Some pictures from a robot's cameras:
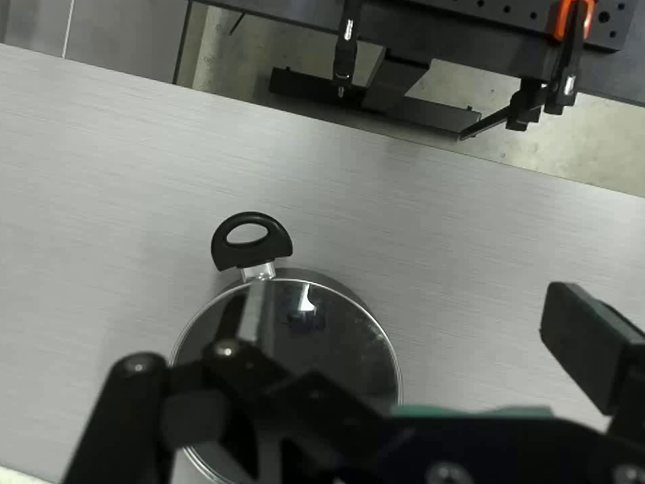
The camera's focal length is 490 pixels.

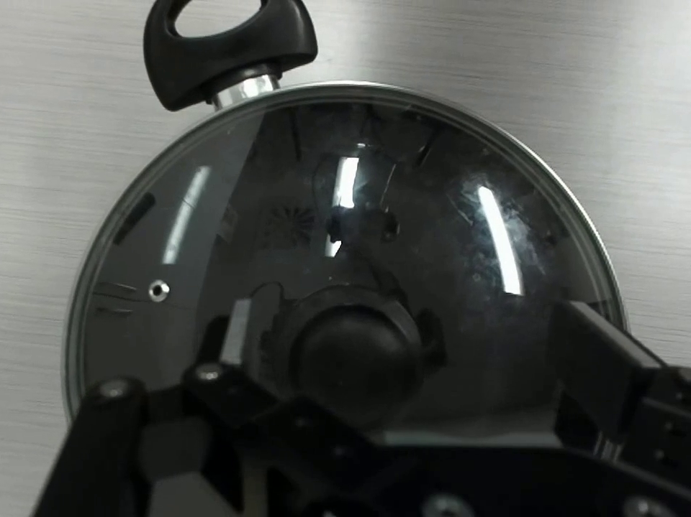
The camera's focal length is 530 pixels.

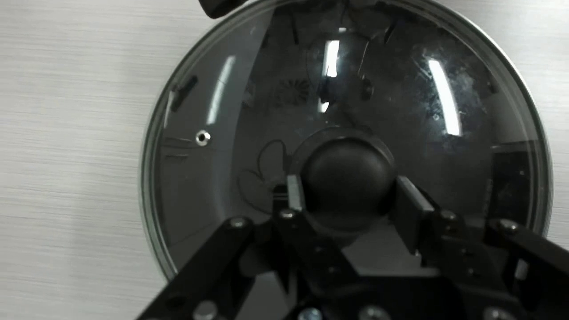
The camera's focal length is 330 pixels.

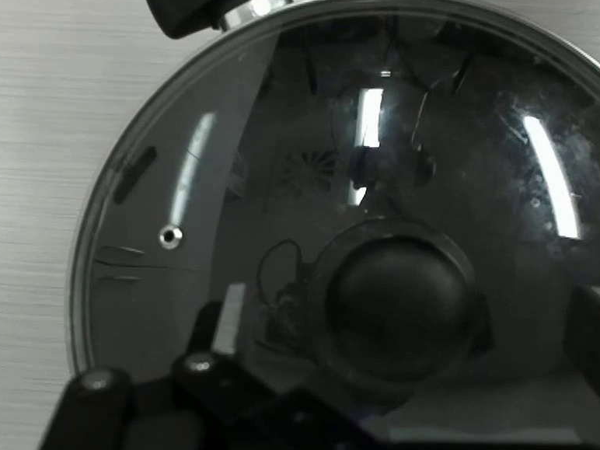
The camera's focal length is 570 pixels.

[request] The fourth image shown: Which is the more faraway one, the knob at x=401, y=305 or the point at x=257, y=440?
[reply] The knob at x=401, y=305 is further away.
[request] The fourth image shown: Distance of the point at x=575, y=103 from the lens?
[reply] The point at x=575, y=103 sits about 21.5 cm away.
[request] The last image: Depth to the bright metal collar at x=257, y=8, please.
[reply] It's 24.2 cm away.
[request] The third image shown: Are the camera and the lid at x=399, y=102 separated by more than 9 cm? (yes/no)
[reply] yes
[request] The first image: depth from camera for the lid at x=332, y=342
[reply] About 51.7 cm from the camera.
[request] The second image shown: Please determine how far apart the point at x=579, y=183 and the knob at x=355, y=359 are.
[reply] Just about 24.5 cm.
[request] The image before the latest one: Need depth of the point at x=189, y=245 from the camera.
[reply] I'd say 22.7 cm.
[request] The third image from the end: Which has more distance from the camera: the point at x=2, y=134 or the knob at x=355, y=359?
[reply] The more distant is the point at x=2, y=134.
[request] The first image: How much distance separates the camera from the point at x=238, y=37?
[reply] Around 148.6 cm.
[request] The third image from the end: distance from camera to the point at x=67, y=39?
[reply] About 35.1 cm from the camera.
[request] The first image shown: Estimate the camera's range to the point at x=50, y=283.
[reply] Around 62.1 cm.
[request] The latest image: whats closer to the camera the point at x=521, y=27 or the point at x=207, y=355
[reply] That's the point at x=207, y=355.
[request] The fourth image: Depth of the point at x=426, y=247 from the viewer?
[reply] Roughly 17.4 cm from the viewpoint.
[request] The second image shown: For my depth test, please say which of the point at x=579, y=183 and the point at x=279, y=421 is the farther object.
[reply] Looks like the point at x=579, y=183.
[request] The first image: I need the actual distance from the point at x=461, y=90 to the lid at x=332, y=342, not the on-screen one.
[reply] Just about 121.0 cm.
